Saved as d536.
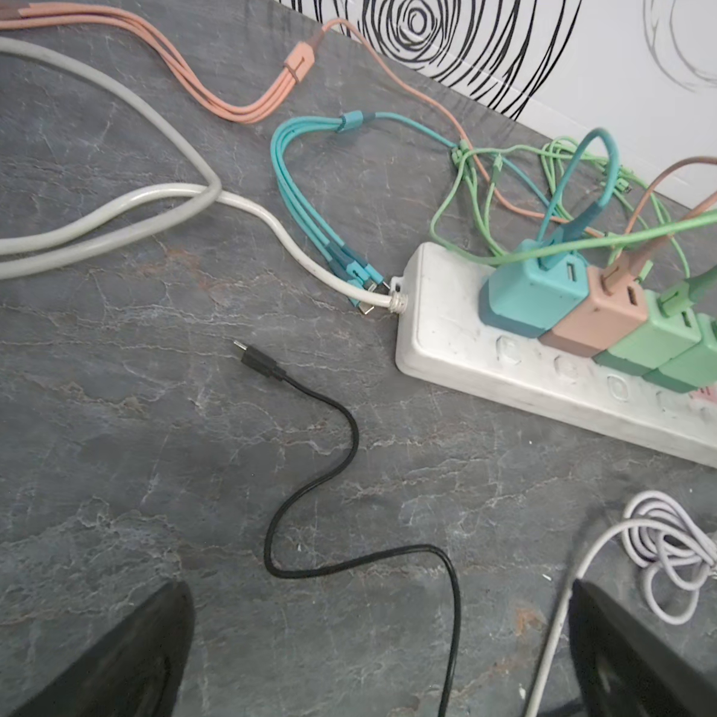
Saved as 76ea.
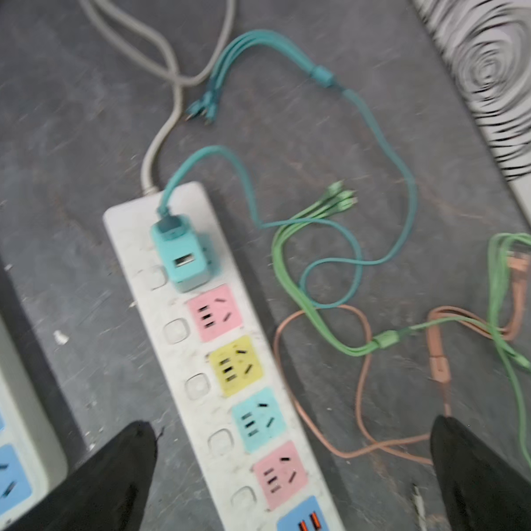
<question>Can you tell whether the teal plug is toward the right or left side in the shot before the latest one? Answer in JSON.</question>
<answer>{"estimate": "right"}</answer>
